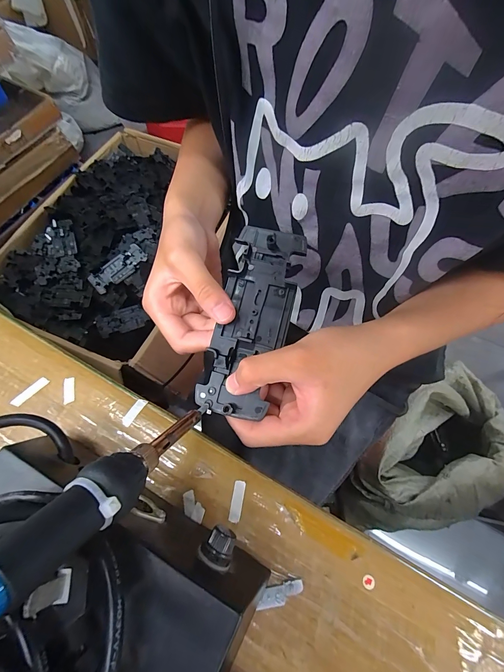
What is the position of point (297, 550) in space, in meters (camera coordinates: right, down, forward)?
(0.024, 0.114, 0.164)

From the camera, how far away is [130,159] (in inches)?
33.61

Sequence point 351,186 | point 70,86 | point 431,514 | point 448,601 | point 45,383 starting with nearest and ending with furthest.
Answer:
1. point 448,601
2. point 45,383
3. point 351,186
4. point 431,514
5. point 70,86

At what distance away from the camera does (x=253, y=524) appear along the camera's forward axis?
0.17 meters

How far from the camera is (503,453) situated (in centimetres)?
65.3

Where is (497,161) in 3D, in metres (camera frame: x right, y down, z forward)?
(0.139, -0.099, 0.175)

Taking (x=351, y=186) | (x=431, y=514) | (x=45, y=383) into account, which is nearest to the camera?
(x=45, y=383)

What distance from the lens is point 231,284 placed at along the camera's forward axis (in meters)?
0.21

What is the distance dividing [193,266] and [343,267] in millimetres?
162

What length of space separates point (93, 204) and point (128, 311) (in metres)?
0.31

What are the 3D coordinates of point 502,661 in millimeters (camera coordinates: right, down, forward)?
(118, 153, 145)

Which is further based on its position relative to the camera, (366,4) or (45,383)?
(45,383)

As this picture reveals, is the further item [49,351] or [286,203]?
[286,203]

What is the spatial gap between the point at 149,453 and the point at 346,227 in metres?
0.23

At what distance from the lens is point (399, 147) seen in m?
0.20

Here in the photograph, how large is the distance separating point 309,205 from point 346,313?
12.2 centimetres

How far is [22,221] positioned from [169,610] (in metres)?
0.95

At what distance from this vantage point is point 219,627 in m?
0.11

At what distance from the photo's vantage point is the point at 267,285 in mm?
209

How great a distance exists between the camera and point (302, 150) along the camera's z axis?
0.23m

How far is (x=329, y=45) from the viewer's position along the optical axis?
17.6cm

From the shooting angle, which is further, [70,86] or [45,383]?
[70,86]

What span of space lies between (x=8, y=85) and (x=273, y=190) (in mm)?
893
